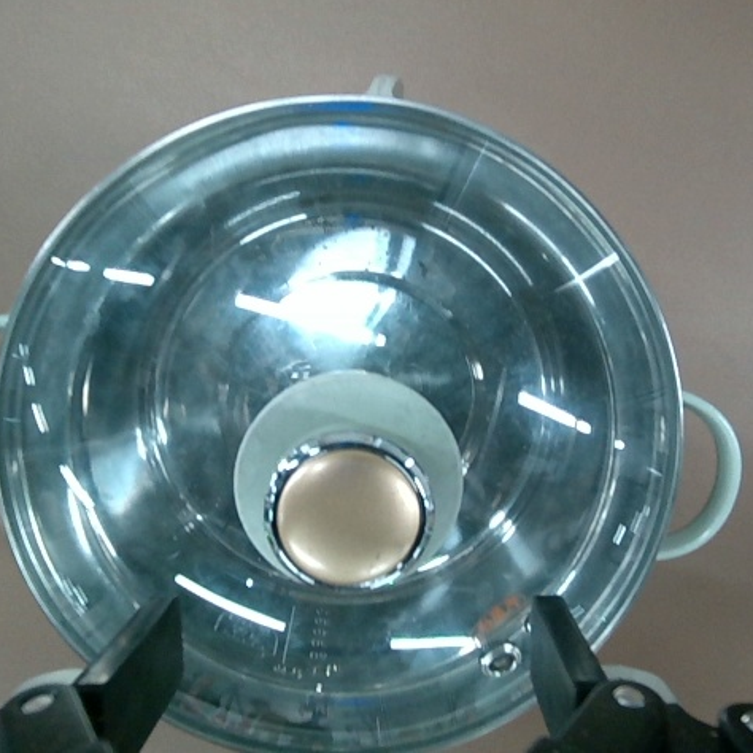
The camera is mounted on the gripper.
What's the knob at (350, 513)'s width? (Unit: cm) 3.9 cm
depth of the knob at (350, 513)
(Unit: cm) 16.6 cm
